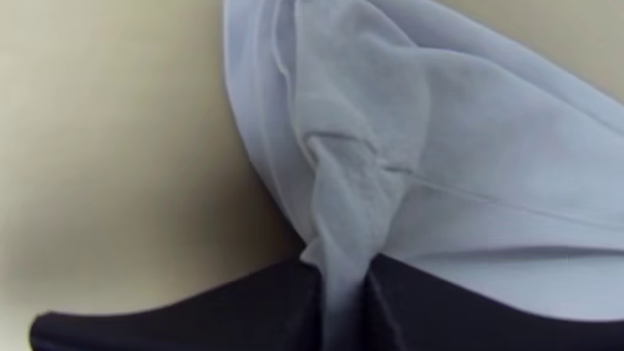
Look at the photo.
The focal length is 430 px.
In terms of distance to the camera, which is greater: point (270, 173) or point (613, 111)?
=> Between point (270, 173) and point (613, 111), the greater distance from the camera belongs to point (613, 111).
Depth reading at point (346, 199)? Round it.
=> Point (346, 199) is at a depth of 11 cm.
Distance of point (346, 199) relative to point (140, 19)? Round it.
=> The distance separating point (140, 19) and point (346, 199) is roughly 7 cm.
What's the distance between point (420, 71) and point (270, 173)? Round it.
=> The real-world distance between point (420, 71) and point (270, 173) is approximately 6 cm.
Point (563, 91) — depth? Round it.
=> The distance between the lens and point (563, 91) is 17 cm.
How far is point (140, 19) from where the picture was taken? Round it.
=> The camera's distance to point (140, 19) comes out to 11 cm.
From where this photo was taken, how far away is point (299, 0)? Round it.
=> Point (299, 0) has a depth from the camera of 12 cm.
